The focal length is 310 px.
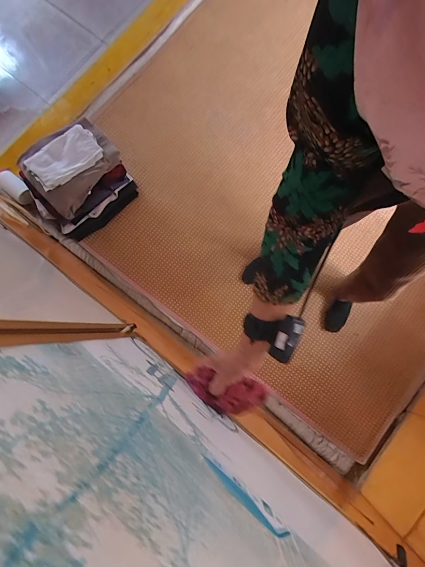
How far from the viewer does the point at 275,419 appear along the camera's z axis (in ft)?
3.803

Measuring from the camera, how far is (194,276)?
4.256ft

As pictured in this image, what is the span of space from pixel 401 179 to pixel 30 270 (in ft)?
3.219

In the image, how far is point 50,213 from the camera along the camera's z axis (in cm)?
119.8

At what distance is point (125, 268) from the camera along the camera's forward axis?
128.7 centimetres

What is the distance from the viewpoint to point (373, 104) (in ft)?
0.672

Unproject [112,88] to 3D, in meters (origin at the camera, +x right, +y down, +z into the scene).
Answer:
(-0.453, -0.879, 1.391)

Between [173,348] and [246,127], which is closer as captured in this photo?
[173,348]

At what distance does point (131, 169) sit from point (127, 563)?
54.17 inches

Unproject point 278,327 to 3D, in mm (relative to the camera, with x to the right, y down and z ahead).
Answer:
(100, 67, 468)

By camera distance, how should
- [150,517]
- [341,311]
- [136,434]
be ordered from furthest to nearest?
1. [341,311]
2. [136,434]
3. [150,517]

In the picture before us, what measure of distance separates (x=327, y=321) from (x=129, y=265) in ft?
2.753

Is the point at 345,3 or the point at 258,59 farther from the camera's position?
the point at 258,59

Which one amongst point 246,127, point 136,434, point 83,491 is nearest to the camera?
point 83,491

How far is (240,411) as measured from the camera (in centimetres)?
57.7

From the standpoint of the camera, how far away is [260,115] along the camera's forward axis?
4.531 feet

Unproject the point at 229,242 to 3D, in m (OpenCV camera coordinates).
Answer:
(0.074, -0.174, 1.315)

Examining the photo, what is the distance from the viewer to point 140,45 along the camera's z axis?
4.632 feet

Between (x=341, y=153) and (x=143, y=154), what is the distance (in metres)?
1.242

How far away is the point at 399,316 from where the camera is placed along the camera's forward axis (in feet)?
4.112

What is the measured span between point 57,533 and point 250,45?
1.803 metres

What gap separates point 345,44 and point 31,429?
0.306 metres

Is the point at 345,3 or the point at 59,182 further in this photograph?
the point at 59,182
